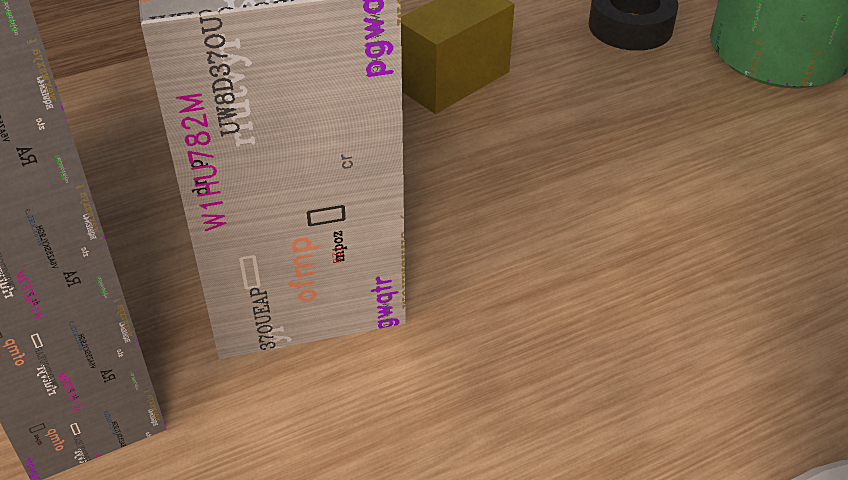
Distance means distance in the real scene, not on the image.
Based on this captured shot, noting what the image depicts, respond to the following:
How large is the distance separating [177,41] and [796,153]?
1.205 feet

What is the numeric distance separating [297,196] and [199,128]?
52 mm

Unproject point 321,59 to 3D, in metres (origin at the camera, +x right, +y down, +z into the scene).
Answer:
(-0.036, -0.064, 0.349)

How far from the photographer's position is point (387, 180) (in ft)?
1.303

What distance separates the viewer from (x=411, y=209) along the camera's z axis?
0.520 meters

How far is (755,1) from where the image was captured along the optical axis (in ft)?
1.854

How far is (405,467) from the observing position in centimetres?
41.0

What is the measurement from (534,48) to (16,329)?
0.382 metres

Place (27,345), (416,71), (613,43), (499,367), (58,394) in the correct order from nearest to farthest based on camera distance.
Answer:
(27,345) → (58,394) → (499,367) → (416,71) → (613,43)

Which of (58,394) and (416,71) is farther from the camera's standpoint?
(416,71)

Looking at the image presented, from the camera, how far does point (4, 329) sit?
1.128 feet

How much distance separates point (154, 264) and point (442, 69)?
193 mm

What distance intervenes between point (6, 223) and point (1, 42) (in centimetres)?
6.6

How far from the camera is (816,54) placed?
571 mm

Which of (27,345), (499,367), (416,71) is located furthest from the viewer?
(416,71)

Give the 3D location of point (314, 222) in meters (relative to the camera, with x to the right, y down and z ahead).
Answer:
(-0.045, -0.007, 0.403)

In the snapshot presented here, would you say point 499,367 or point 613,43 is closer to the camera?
point 499,367

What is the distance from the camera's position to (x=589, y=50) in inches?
24.53

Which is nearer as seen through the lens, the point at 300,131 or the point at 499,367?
the point at 300,131

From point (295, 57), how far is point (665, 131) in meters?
0.287

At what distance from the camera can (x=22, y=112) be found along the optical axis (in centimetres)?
29.4

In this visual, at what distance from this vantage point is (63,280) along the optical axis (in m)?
0.342

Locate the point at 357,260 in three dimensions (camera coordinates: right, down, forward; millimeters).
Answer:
(-29, 9, 425)
